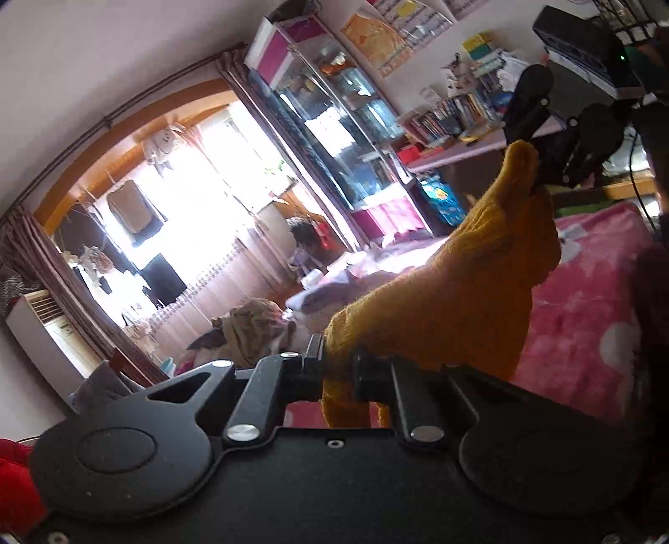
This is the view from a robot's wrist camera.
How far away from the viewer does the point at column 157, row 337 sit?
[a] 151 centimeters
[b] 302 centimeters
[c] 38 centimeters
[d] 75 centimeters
[b] 302 centimeters
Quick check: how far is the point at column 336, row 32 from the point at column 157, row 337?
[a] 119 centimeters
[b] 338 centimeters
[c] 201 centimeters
[b] 338 centimeters
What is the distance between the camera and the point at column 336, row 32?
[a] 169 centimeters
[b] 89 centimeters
[a] 169 centimeters
